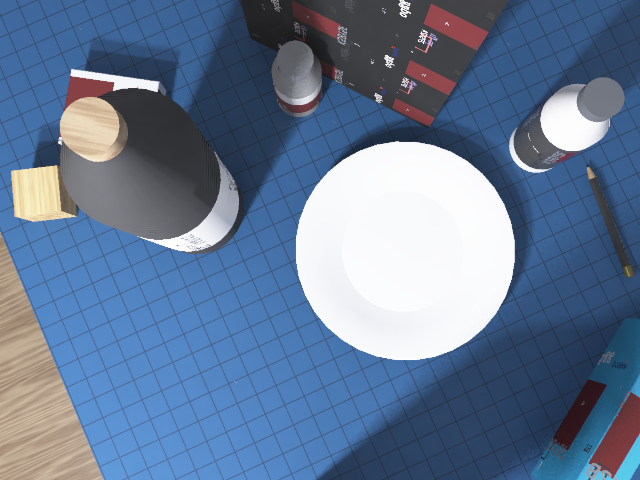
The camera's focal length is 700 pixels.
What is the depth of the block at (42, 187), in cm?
63.3
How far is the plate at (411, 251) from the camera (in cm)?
63.6
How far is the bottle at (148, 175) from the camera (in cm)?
42.6
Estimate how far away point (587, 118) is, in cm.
51.9
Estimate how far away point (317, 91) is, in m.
0.621
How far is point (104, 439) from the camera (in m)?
0.645
